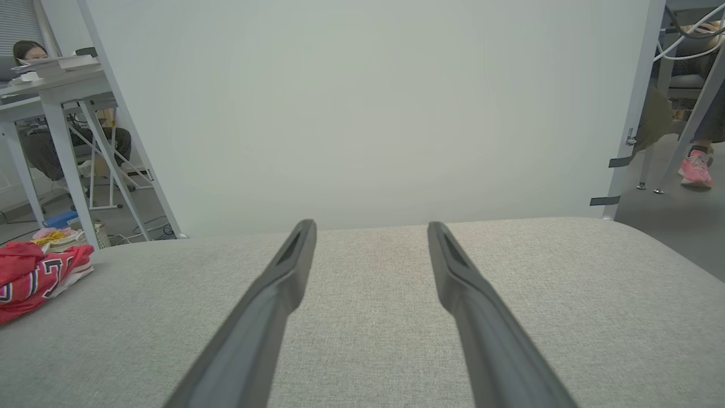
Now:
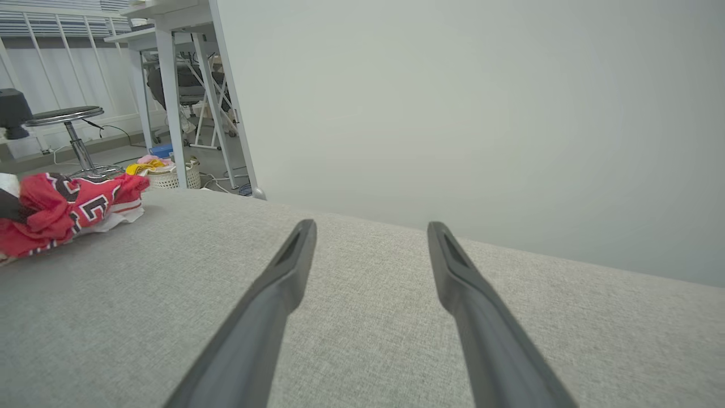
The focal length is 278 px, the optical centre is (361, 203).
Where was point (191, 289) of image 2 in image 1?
[167, 295]
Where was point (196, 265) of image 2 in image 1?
[164, 283]
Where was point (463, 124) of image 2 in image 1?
[334, 154]
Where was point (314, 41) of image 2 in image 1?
[212, 108]
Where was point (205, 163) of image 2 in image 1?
[109, 224]
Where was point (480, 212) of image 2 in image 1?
[361, 210]
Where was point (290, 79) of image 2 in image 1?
[197, 138]
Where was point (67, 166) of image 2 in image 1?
out of view
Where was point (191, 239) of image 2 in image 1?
[151, 272]
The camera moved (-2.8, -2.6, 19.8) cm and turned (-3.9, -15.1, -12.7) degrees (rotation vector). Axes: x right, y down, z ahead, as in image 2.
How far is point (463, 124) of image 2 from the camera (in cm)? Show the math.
In image 1: (334, 154)
Lens distortion: small
Corrected for the turn = (334, 154) rotated by (3.9, 15.1, 12.7) degrees = (421, 137)
Shift in x = 421 - 463 = -42 px
Pixels from centre = 421 - 361 = 60 px
Depth = (focal length * move right - pixels from centre * move ahead) / shift = (278 * (-2.8) - 60 * 19.8) / (-42) = (-778.4 - 1188) / (-42) = -1966.4 / (-42) = 46.8 cm
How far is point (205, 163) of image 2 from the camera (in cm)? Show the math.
In image 1: (109, 224)
Lens distortion: too large to triangulate
Estimated depth ~ 191.1 cm
